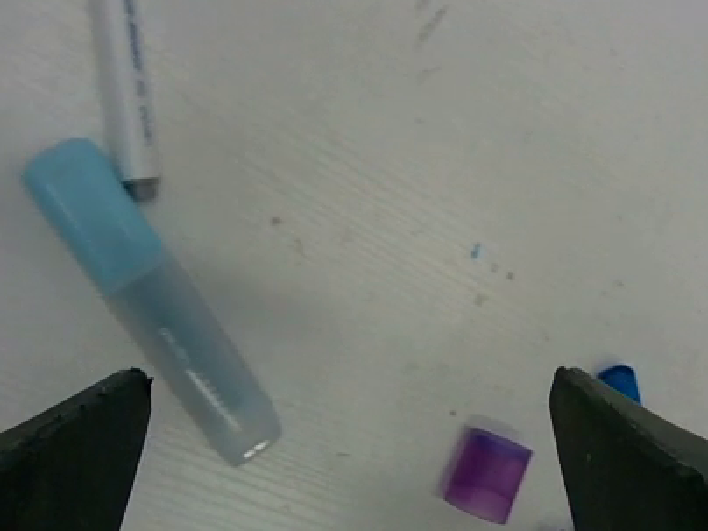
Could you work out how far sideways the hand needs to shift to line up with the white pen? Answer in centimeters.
left 7.6
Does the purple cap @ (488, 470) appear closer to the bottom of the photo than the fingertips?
Yes.
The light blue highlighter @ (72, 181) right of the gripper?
No.
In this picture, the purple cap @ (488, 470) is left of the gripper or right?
right
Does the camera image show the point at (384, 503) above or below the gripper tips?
Below.
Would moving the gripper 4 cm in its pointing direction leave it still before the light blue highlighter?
Yes.
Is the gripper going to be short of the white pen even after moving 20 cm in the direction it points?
No.
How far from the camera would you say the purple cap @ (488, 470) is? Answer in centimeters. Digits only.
26.2
